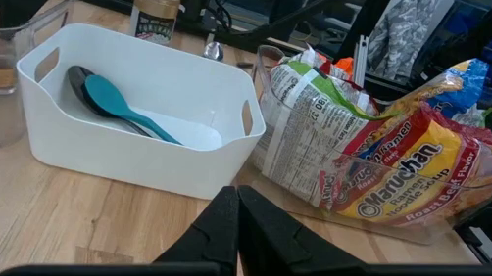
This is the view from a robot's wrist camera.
- Width of the white tray seen at column 190, row 91 please.
- 191 mm or so.
